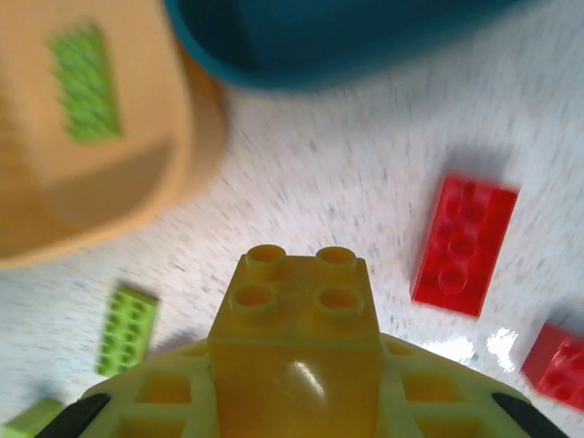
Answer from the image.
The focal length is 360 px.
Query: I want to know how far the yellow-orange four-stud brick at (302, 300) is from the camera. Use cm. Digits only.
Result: 7.0
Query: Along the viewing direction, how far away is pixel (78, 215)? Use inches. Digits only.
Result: 9.3
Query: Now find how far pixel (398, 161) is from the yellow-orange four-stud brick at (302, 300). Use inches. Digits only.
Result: 5.5
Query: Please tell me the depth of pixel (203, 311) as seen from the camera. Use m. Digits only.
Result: 0.228
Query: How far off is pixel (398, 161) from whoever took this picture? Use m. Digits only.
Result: 0.189
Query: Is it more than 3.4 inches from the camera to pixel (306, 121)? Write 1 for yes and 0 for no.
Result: 1
